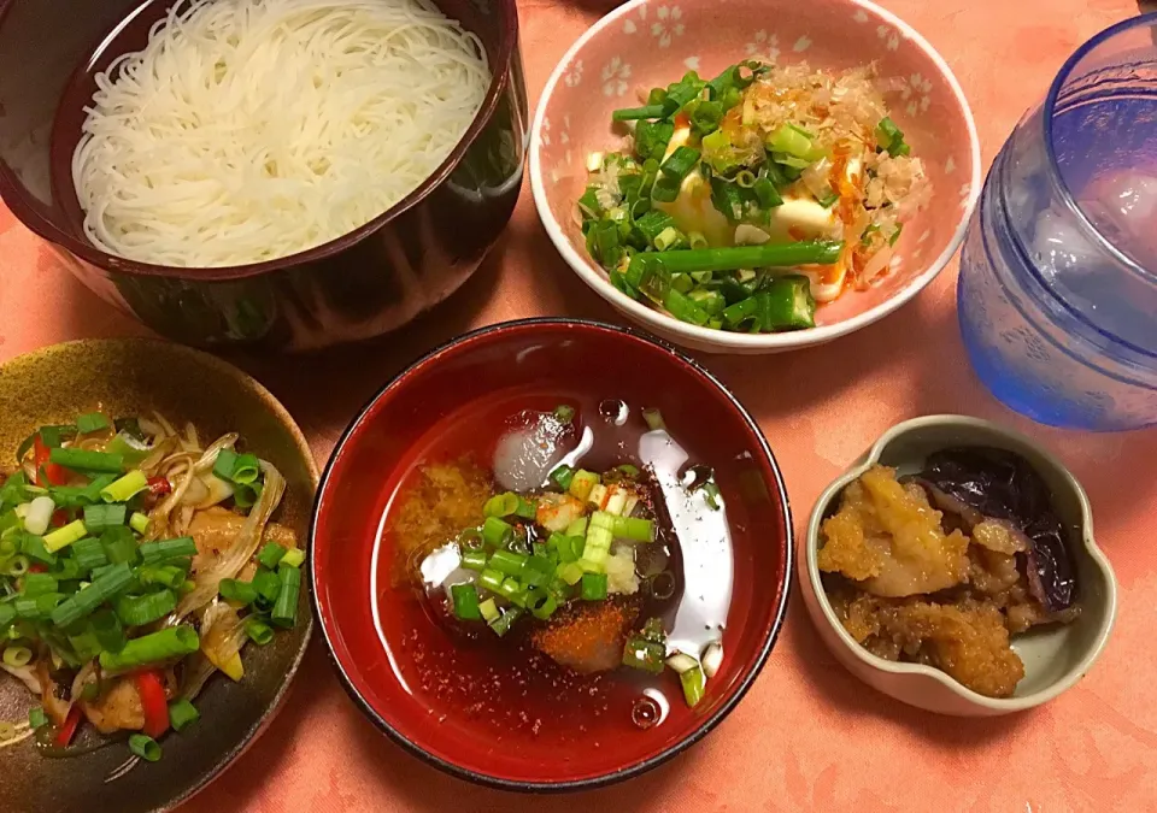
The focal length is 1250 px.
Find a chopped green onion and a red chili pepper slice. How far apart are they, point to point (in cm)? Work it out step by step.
Chopped green onion: at (746, 257), depth ≈ 32.8 cm
Red chili pepper slice: at (153, 702), depth ≈ 29.1 cm
Offset in the image plane ≈ 17.9 cm
Depth offset = 32.8 - 29.1 = 3.7 cm
Straight-line distance = √(offset in the image plane² + depth offset²) = √(17.9² + 3.7²) = 18.3 cm
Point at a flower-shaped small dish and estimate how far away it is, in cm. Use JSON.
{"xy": [1037, 644], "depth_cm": 30.5}
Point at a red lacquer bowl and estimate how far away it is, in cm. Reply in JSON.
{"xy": [389, 612], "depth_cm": 31.5}
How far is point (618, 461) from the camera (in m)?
0.327
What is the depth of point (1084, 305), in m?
0.304
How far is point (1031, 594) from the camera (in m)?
0.300
